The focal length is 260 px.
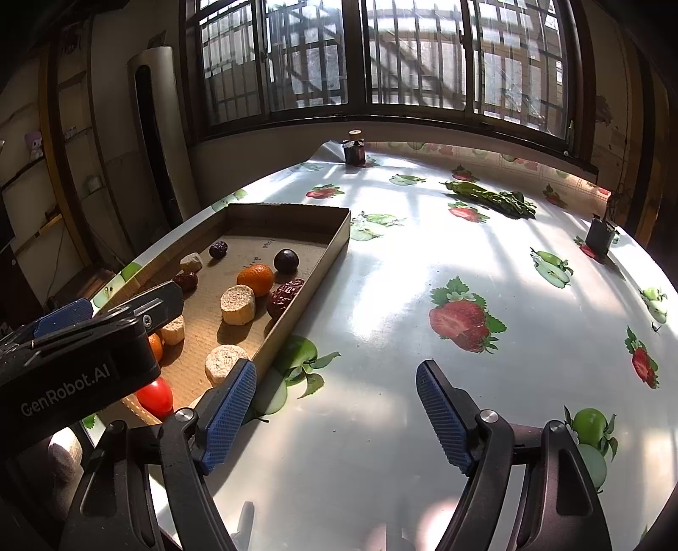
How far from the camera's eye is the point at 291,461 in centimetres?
13.2

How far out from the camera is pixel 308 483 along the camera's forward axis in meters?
0.121

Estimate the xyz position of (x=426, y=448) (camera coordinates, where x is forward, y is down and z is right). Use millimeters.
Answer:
(132, 95, 56)

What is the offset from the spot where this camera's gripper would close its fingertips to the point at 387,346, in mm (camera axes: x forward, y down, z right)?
(67, 5, 40)

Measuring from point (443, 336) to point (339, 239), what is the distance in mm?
151

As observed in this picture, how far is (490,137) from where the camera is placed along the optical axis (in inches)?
36.10

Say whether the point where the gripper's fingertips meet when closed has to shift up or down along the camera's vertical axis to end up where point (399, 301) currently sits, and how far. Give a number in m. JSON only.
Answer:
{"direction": "up", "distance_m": 0.028}

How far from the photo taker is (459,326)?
0.673ft

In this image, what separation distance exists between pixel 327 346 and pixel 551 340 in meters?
0.209

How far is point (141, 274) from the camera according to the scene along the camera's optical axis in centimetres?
24.6

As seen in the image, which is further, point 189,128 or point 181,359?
point 189,128

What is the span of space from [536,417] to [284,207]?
1.189 ft

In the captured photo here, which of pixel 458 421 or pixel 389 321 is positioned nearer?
pixel 458 421

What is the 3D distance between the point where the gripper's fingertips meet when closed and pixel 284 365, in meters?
0.073

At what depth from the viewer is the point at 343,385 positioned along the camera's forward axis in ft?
0.566

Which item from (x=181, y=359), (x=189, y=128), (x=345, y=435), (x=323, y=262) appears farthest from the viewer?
(x=189, y=128)

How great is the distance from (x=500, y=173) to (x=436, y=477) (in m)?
0.690

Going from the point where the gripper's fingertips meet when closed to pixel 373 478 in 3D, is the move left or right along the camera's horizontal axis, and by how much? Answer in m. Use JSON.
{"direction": "right", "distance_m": 0.021}

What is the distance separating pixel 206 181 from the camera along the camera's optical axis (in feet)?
5.677

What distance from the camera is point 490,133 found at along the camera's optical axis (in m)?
0.905

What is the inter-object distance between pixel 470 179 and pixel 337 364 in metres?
0.589

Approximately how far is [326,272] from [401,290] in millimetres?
78

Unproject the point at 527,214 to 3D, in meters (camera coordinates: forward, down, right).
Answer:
(0.386, -0.151, 0.372)

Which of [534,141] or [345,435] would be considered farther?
[534,141]

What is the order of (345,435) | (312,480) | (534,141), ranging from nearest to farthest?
(312,480), (345,435), (534,141)

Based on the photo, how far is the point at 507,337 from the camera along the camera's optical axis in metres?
0.189

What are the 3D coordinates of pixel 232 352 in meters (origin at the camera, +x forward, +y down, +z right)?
(0.160, 0.039, -0.068)
